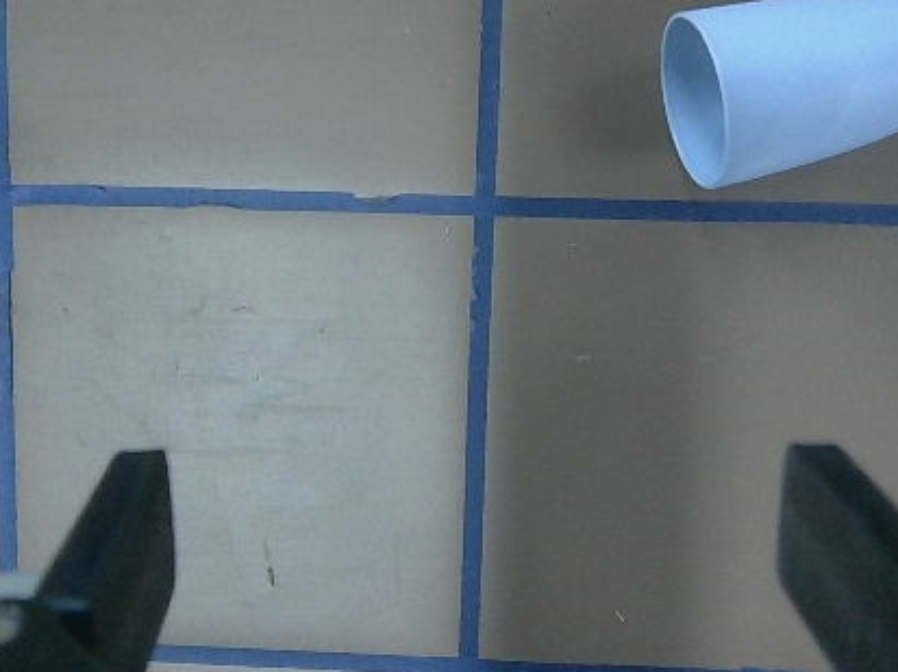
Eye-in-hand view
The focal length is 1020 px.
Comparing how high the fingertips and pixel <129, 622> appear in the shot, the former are higher.
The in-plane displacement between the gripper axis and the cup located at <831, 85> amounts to 15.8cm to the right and 3.9cm up.
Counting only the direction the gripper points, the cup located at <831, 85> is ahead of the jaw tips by 27.3cm.
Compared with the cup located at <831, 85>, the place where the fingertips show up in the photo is lower.
